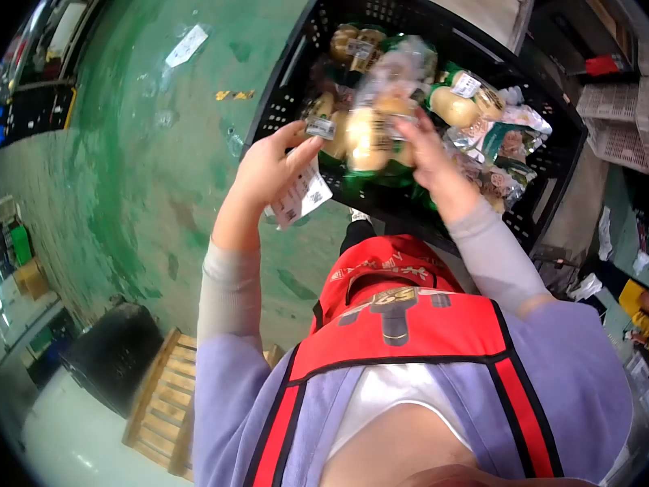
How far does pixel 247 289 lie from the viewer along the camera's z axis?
0.990ft

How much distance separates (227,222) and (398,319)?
21.5 cm

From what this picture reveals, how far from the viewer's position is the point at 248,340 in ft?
1.001

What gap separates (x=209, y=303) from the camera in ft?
0.952

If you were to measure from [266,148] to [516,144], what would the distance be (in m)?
0.463

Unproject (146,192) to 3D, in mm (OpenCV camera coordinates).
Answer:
(-1164, -324, 1304)

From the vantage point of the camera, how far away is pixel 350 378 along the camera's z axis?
0.196m

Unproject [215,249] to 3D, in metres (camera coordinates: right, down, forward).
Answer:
(-0.131, 0.008, 0.279)

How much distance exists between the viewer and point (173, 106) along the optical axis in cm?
107.7

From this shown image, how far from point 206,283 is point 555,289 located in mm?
1751

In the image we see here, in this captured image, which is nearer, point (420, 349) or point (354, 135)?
point (420, 349)

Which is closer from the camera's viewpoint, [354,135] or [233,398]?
[233,398]

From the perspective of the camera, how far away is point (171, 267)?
1.515 m

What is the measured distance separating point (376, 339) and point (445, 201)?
0.734 ft

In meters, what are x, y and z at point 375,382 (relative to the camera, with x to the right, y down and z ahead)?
(0.044, 0.123, 0.195)

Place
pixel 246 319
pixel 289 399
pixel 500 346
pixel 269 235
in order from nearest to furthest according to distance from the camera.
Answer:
1. pixel 500 346
2. pixel 289 399
3. pixel 246 319
4. pixel 269 235

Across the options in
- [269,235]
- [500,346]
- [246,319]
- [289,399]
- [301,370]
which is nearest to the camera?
[500,346]

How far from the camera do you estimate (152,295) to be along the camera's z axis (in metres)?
1.663

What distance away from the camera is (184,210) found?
1.334 meters

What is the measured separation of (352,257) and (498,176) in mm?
470

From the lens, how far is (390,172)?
0.358 metres

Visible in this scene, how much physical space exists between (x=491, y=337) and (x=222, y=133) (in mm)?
1345
